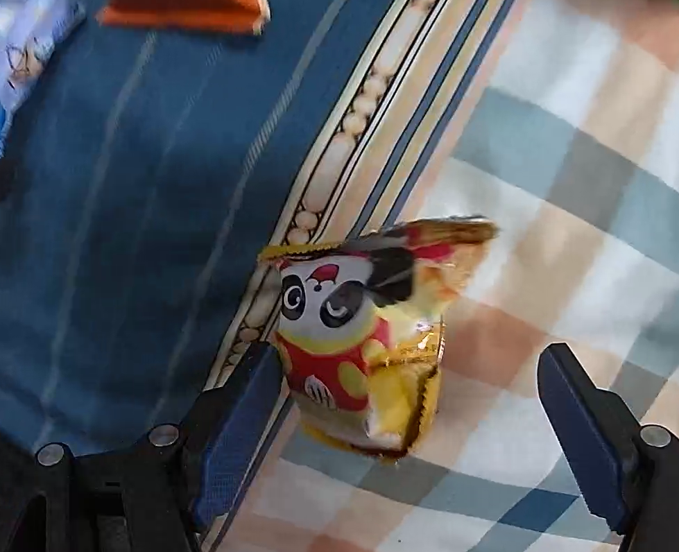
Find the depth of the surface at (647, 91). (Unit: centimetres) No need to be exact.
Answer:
11 centimetres, roughly.
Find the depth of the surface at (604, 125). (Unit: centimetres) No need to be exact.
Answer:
12 centimetres, roughly.
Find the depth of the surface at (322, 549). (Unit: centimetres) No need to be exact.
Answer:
19 centimetres, roughly.
